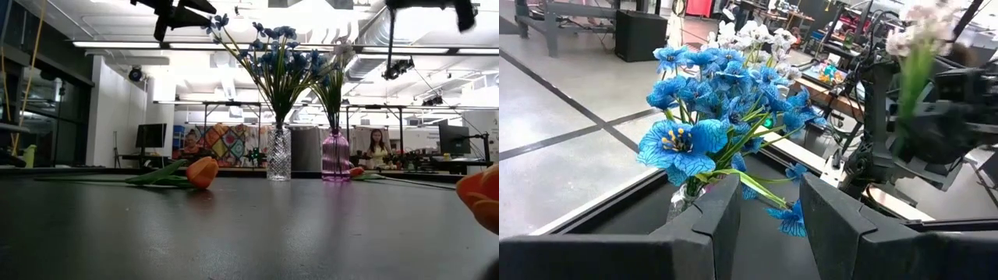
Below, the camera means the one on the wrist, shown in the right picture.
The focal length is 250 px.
fingertip-to-blue blossom at pixel (791, 222) lateral offset: right by 12 millimeters
camera range to the blue blossom at pixel (791, 222): 131 millimeters
